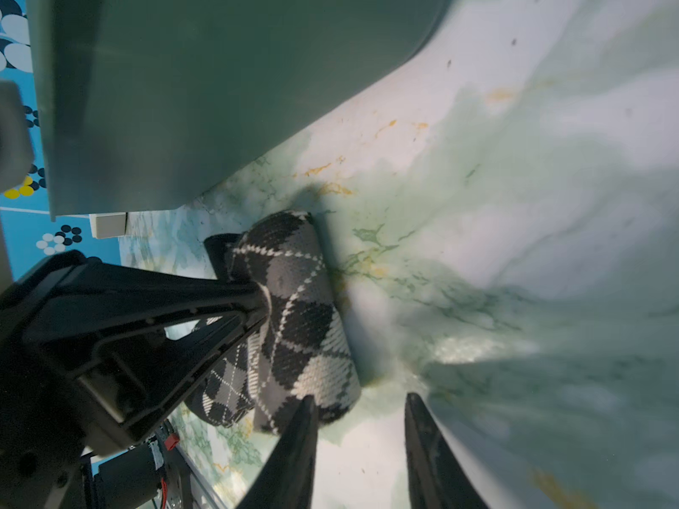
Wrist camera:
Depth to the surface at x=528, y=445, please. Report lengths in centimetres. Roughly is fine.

Depth: 8 cm.

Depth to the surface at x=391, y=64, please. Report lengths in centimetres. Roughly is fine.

Depth: 9 cm.

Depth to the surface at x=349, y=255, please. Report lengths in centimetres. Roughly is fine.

Depth: 12 cm.

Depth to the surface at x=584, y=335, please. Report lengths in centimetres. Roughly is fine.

Depth: 6 cm.

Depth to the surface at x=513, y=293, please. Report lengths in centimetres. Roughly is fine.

Depth: 8 cm.

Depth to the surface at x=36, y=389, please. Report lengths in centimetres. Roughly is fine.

Depth: 10 cm.

